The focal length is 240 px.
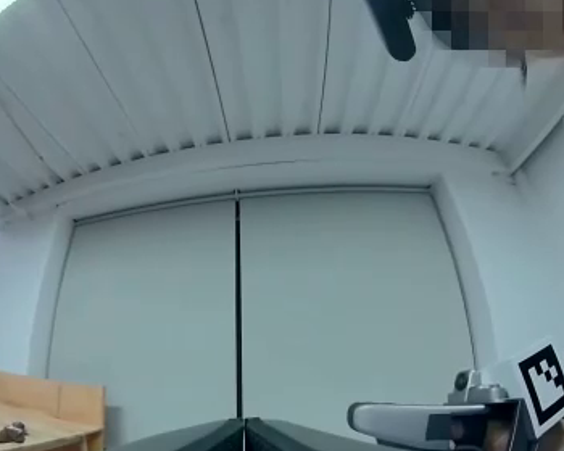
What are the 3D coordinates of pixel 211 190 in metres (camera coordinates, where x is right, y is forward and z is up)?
(-0.602, 2.137, 0.320)

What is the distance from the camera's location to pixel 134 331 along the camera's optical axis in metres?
1.485

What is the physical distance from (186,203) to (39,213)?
1.724 m

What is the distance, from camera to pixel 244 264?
1794 mm

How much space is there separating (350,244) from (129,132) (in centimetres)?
199.4

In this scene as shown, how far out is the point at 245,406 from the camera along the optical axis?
48.48 inches

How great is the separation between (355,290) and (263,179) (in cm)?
115.9

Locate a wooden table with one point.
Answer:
(12, 440)

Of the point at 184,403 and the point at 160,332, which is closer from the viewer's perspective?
the point at 184,403

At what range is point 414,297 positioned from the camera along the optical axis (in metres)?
1.680

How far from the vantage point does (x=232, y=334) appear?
150.0 centimetres

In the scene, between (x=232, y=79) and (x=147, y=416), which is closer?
(x=147, y=416)

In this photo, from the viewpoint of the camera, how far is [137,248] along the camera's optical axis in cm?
188.3

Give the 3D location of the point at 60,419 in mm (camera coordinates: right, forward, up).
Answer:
(-1476, 854, -1196)

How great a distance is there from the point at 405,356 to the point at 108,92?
279.1 cm

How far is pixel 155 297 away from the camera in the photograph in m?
1.642

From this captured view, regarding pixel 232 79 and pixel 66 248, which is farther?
pixel 66 248

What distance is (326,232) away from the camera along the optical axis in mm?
1958
